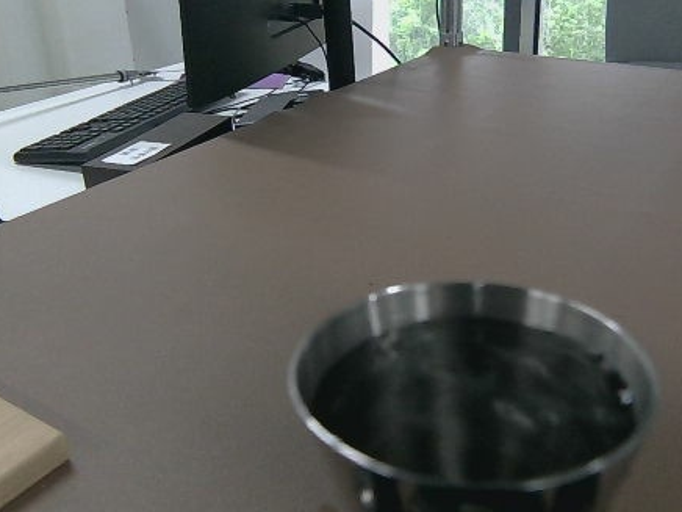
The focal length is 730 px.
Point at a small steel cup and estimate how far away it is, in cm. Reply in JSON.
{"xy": [418, 509], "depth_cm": 8.0}
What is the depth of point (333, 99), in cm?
101.0
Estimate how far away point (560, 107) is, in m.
0.961
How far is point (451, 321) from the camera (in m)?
0.123
